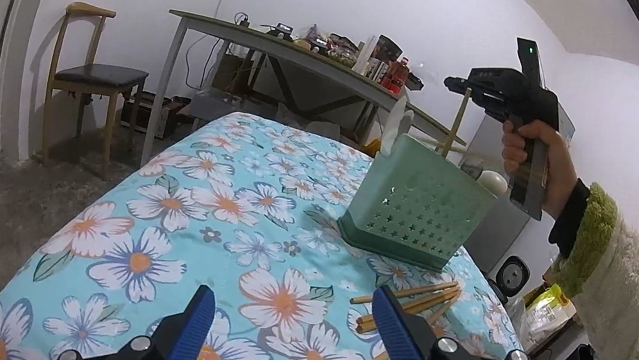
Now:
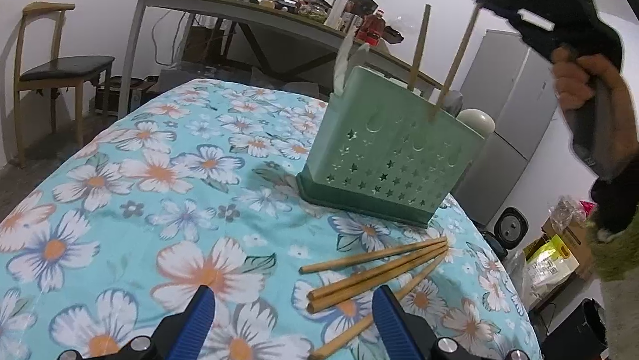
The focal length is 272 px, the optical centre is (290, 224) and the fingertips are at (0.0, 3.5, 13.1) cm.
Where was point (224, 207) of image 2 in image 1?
[288, 243]
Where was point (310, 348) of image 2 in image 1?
out of view
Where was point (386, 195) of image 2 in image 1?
[412, 243]
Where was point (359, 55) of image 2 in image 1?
[404, 122]
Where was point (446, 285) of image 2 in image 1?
[457, 322]
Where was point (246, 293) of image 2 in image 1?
[314, 316]
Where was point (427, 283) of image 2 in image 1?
[443, 318]
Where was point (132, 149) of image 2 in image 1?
[199, 177]
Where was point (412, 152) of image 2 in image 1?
[438, 208]
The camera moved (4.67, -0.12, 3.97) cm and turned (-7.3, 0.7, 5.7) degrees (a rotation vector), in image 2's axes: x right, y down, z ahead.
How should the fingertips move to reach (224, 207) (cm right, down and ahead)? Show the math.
Same point in image 1: (288, 243)
Lens distortion: small
With the camera's turn undone = (288, 243) rotated by (7.3, -0.7, -5.7) degrees = (285, 209)
Disparity in x = 285 − 224 = 61 px
Pixels from centre = 285 − 290 = -5 px
Depth = (focal length × move right − pixels from centre × move ahead) / disparity = (272 × 4.67 − (-5) × 3.97) / 61 = (1270.24 − (-19.85)) / 61 = 1290.09 / 61 = 21.1 cm
Right of the camera = (x − centre x) × depth / focal length = (224 − 290) × 21.1 / 272 = -5.1 cm
Down from the camera = (y − centre y) × depth / focal length = (207 − 224) × 21.1 / 272 = -1.3 cm
Offset = (right, down, depth) − fingertips = (-5.1, -1.3, 21.1) − (0.0, 3.5, 13.1) = (-5.1, -4.8, 8.0) cm
Would the fingertips close on that exact spot? no
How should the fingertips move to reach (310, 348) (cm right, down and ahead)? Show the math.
Same point in image 1: out of view, so can't triangulate
Depth ≈ 14.0 cm
Right of the camera ≈ 1.1 cm
Down from the camera ≈ 6.9 cm
Offset = (right, down, depth) − fingertips = (1.1, 6.9, 14.0) − (0.0, 3.5, 13.1) = (1.1, 3.4, 0.9) cm
Would the fingertips close on that exact spot? no
